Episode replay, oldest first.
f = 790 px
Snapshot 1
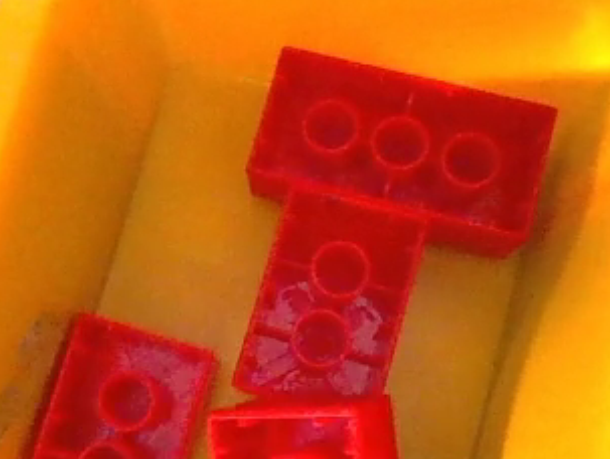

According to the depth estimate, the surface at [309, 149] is 18 cm from the camera.
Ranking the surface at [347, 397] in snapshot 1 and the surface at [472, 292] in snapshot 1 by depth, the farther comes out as the surface at [472, 292] in snapshot 1.
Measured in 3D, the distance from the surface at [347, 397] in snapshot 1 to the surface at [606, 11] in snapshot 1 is 9 cm.
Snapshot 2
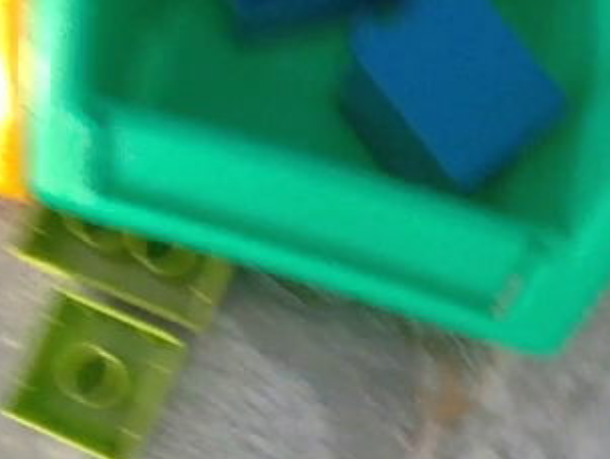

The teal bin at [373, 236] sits 17 cm from the camera.
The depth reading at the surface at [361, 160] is 21 cm.
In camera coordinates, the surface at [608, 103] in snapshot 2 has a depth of 16 cm.
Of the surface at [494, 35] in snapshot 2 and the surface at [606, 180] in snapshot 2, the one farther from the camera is the surface at [494, 35] in snapshot 2.
